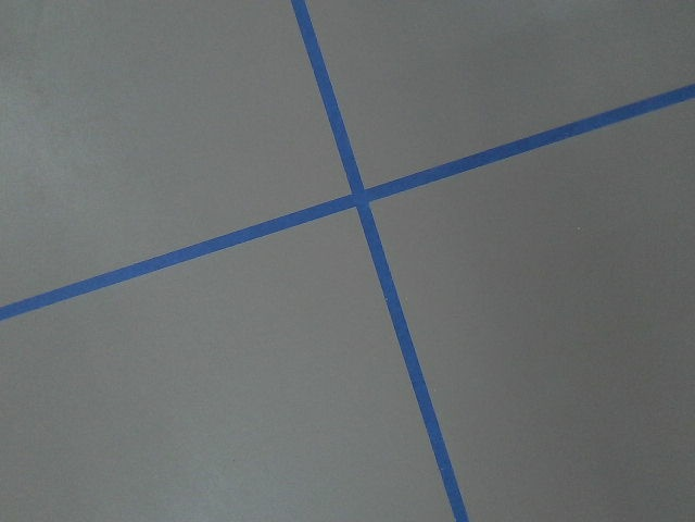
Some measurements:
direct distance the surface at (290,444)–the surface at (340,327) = 9.4 centimeters
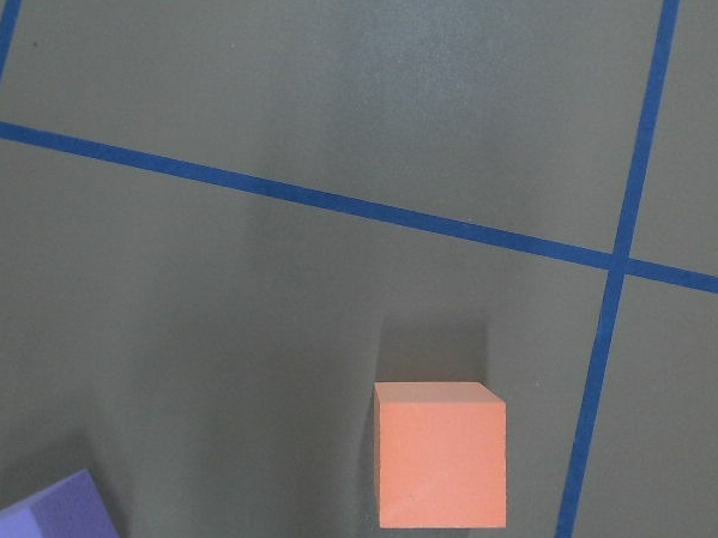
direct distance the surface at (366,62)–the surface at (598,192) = 16.3 centimeters
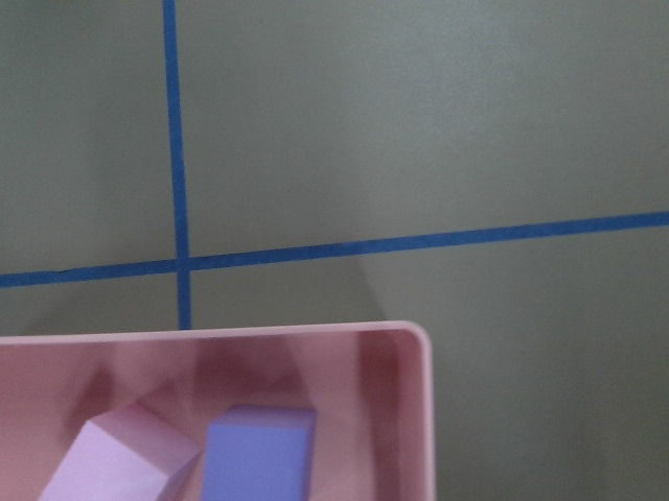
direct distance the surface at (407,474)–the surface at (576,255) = 19.6 centimeters
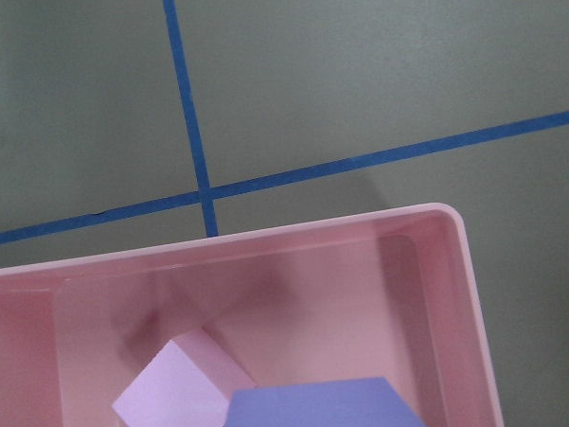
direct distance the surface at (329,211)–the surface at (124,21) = 25.1 centimeters
